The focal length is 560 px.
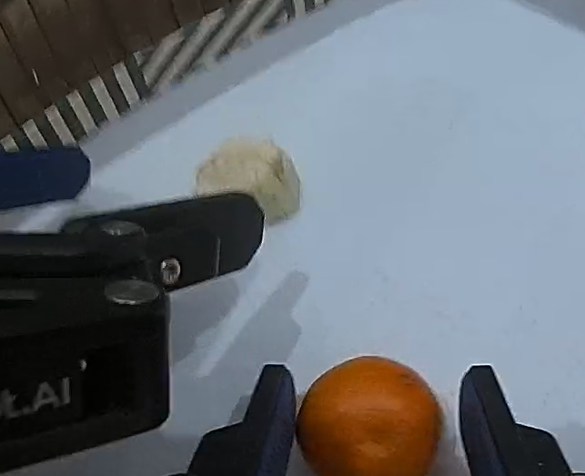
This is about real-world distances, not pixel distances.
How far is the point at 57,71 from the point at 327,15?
19.5 cm

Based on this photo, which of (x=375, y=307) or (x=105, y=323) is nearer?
(x=105, y=323)

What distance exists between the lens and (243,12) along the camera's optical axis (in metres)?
0.214

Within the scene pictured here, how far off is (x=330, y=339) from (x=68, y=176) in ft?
0.322

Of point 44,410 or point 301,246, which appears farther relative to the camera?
point 301,246

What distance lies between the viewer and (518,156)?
0.181m

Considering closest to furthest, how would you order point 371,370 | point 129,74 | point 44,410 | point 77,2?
point 44,410
point 371,370
point 129,74
point 77,2

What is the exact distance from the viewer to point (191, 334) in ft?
0.544

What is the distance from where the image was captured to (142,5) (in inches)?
13.53

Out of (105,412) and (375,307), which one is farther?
(375,307)

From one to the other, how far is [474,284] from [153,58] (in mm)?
143

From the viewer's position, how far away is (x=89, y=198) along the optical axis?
0.698 ft

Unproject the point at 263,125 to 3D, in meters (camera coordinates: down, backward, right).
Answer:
(-0.044, -0.217, -0.012)

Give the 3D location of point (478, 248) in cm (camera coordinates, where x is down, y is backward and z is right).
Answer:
(0.3, -16.2, 5.6)

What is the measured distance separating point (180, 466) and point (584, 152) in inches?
6.52

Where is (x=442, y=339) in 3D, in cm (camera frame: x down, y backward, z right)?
(2.8, -14.8, 4.1)

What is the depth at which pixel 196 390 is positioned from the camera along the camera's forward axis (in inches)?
6.04

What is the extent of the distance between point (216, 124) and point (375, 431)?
15.4 cm

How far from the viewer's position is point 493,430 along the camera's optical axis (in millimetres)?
90

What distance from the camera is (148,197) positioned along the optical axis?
0.205m

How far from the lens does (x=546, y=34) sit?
22.1 centimetres

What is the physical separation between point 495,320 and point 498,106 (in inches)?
3.63

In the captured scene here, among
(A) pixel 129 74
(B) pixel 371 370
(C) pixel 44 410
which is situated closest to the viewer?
(C) pixel 44 410
